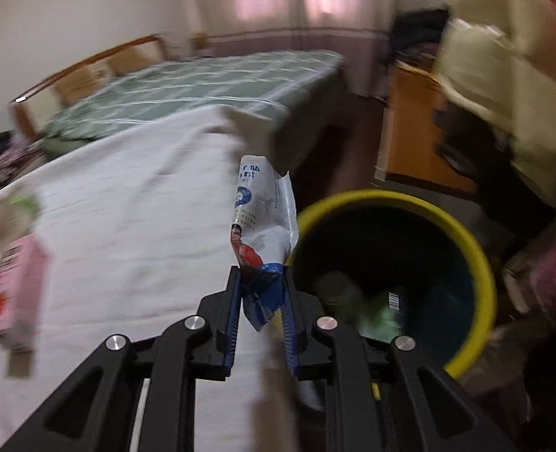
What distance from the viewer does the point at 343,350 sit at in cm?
6.7

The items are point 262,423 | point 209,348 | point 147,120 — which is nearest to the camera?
point 209,348

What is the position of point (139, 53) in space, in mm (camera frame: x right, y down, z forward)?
(-1433, -1801, 1935)

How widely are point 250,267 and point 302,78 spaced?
1281 mm

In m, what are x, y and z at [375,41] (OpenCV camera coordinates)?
(1.031, -1.820, 1.937)

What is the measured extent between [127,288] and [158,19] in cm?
342.1

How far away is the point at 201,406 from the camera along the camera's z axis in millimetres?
119

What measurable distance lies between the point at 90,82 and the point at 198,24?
1.769m

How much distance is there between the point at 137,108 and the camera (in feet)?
3.869

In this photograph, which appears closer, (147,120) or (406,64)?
(147,120)

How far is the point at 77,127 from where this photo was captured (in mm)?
1195

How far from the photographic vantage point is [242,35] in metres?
2.456

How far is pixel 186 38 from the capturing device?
2574 millimetres

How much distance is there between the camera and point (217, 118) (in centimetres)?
34.8

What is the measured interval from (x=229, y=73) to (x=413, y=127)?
4.065 ft

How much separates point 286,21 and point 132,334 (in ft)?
10.194

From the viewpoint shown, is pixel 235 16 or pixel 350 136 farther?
pixel 235 16

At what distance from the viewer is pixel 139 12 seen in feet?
5.944

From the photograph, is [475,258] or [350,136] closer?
[475,258]

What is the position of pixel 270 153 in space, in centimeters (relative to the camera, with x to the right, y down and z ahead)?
(-1.3, -14.7, 50.7)

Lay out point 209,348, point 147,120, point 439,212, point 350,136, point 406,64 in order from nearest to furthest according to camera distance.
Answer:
point 209,348 → point 439,212 → point 147,120 → point 406,64 → point 350,136

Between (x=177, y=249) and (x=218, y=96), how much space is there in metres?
1.053

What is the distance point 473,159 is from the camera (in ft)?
1.547
